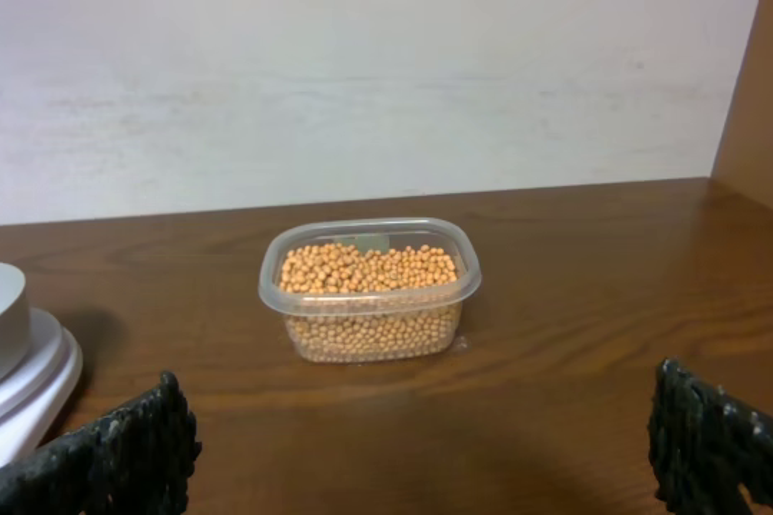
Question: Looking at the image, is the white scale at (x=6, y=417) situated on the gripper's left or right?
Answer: Left, judging by the image.

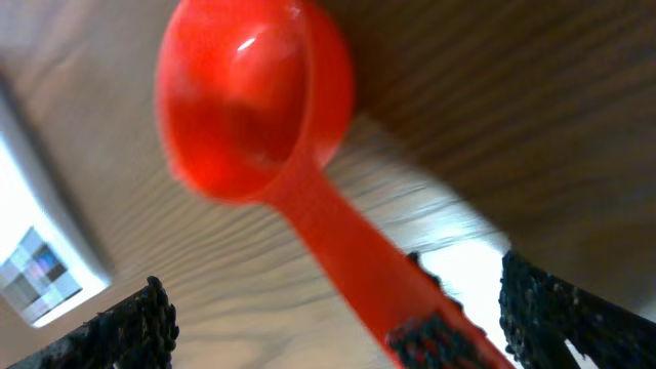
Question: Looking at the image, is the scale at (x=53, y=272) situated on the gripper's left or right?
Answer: Left, judging by the image.

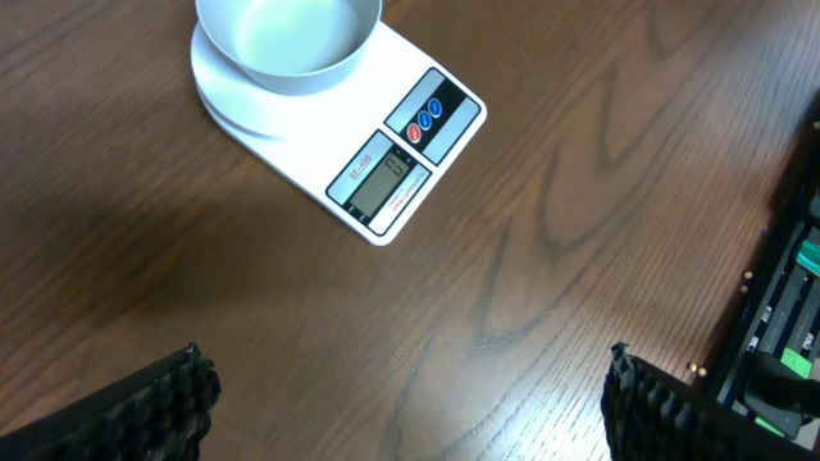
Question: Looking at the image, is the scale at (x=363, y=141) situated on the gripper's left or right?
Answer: Left, judging by the image.

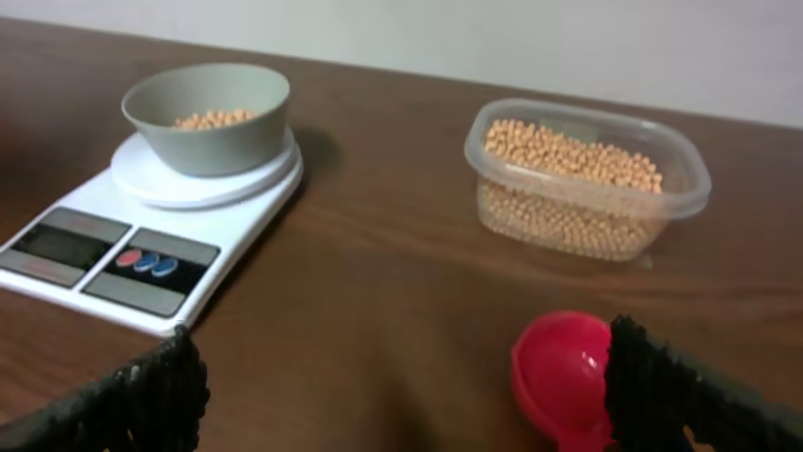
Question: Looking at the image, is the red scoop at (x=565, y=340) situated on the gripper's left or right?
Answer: Right, judging by the image.

